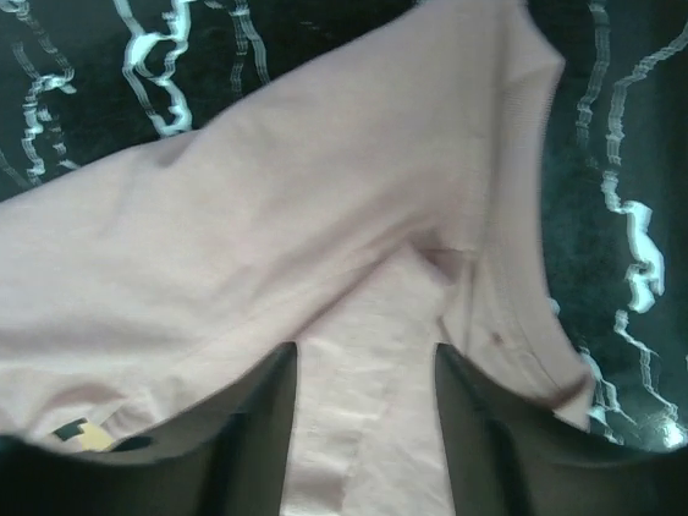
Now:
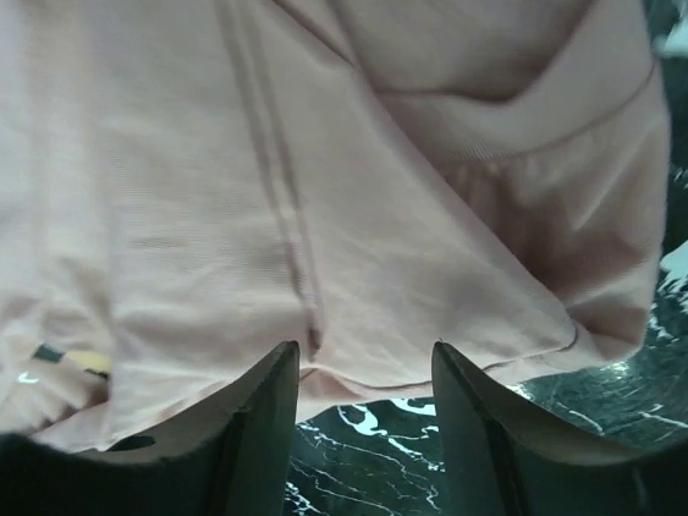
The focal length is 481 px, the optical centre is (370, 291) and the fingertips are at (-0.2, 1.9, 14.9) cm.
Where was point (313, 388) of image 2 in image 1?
out of view
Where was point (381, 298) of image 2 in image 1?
[405, 486]
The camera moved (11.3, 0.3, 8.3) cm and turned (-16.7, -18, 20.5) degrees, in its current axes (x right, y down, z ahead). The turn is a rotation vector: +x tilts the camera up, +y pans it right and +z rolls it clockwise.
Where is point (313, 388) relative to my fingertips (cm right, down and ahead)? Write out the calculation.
Match in image 1: out of view, so can't triangulate
Depth ≈ 20.0 cm
Right of the camera = (x − centre x) × depth ÷ focal length = (313 − 370) × 20.0 ÷ 481 = -2.4 cm
Down from the camera = (y − centre y) × depth ÷ focal length = (388 − 291) × 20.0 ÷ 481 = 4.0 cm
From the fingertips = (right, down, depth) − fingertips = (-2.4, 4.0, 20.0) − (-0.2, 1.9, 14.9) = (-2.2, 2.1, 5.1) cm
Between the fingers? no
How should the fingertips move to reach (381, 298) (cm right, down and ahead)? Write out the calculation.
Match in image 1: (405, 486)
Lens distortion: small
Corrected for the turn = (405, 486) rotated by (16.7, 18, -20.5) degrees = (601, 296)
Parallax in x = 601 − 381 = 220 px
Pixels from centre = 601 − 370 = 231 px
Depth = (focal length × move right − pixels from centre × move ahead) ÷ parallax = (481 × 11.3 − 231 × 8.3) ÷ 220 = (5435.3 − 1917.3) ÷ 220 = 3518 ÷ 220 = 16.0 cm
Right of the camera = (x − centre x) × depth ÷ focal length = (381 − 370) × 16.0 ÷ 481 = 0.4 cm
Down from the camera = (y − centre y) × depth ÷ focal length = (298 − 291) × 16.0 ÷ 481 = 0.2 cm
From the fingertips = (right, down, depth) − fingertips = (0.4, 0.2, 16.0) − (-0.2, 1.9, 14.9) = (0.6, -1.7, 1.1) cm
Between the fingers? no
